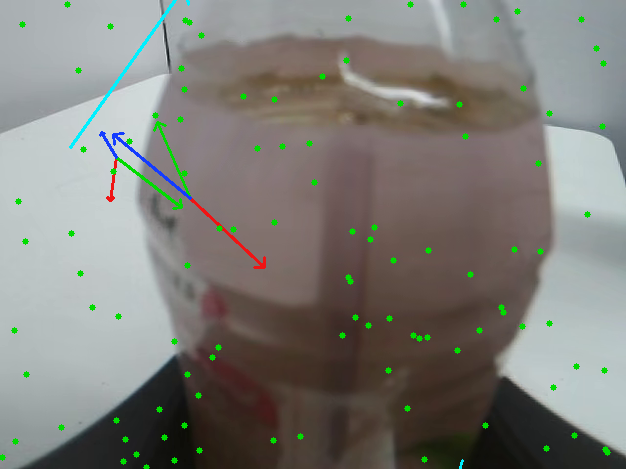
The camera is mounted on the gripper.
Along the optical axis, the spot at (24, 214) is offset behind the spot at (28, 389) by 12 centimeters.
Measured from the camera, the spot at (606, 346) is 24 centimeters away.
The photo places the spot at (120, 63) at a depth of 56 centimeters.
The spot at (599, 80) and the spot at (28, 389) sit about 49 centimeters from each other.
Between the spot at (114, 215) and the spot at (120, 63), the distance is 30 centimeters.
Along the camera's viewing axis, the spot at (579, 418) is 20 centimeters out.
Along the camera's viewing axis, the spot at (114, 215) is 33 centimeters out.
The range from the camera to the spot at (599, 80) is 44 centimeters.
